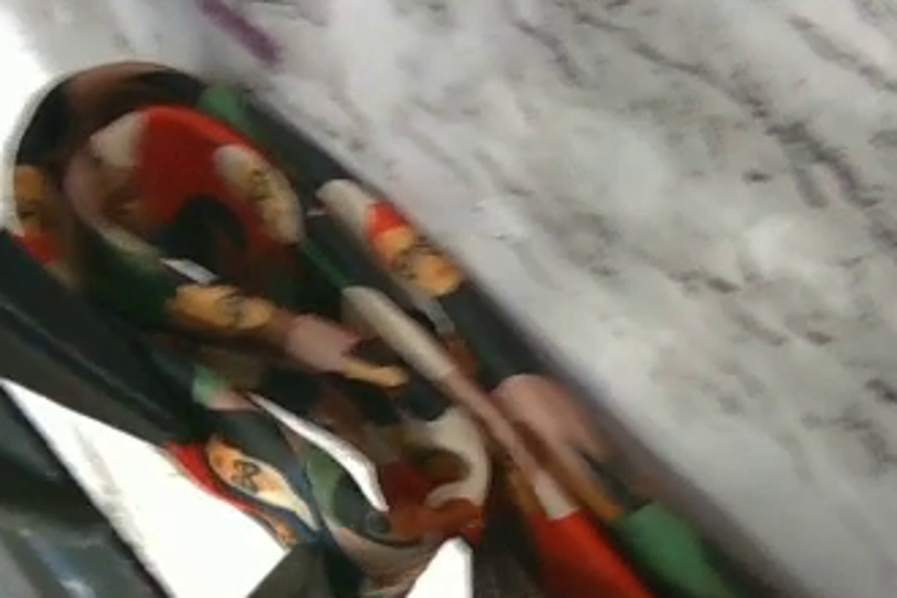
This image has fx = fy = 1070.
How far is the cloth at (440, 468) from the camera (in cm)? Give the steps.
Physical span ≈ 4.0 cm
Opposite edges: (331, 584), (539, 365)
Span in pixels = √((539 − 331)² + (584 − 365)²) = 302 px
Distance = focal length × physical span ÷ span in pixels = 1070 × 4.0 ÷ 302 = 14.2 cm
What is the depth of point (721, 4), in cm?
9.4
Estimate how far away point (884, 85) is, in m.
0.087
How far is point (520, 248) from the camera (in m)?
0.129
